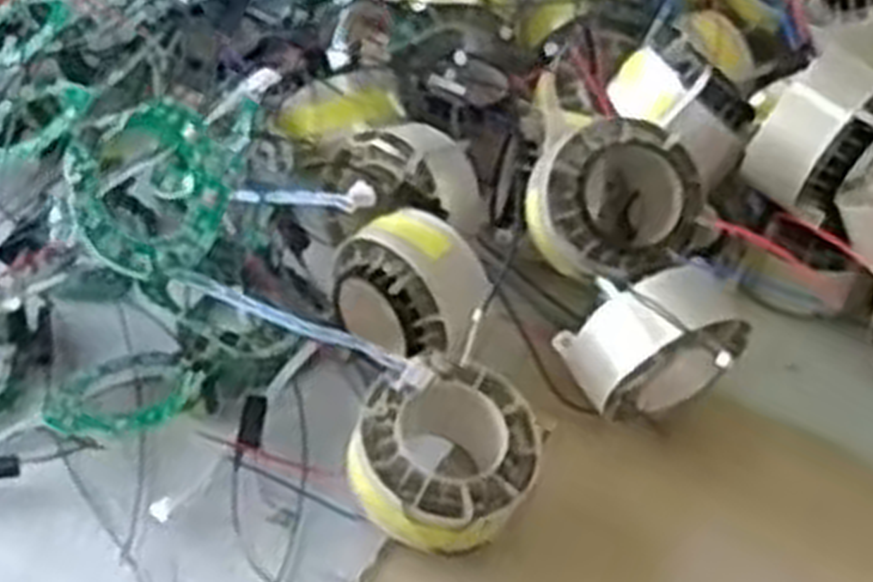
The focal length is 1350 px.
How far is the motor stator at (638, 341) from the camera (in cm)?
53.3
